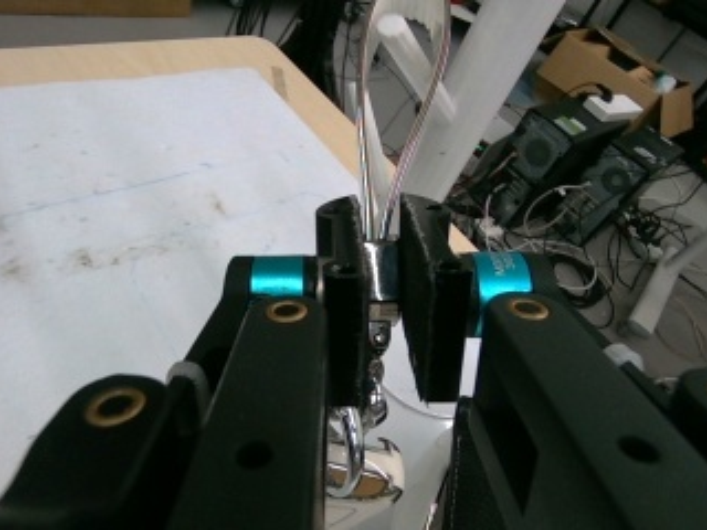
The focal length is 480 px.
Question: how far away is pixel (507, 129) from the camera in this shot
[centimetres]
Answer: 163.5 centimetres

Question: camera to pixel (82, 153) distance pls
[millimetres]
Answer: 342 millimetres

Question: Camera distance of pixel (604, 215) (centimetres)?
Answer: 151.0 centimetres

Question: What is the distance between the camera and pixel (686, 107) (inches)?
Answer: 85.6 inches

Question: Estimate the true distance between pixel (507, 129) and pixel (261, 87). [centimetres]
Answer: 134.6 centimetres

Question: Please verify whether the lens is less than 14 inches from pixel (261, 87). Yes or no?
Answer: no

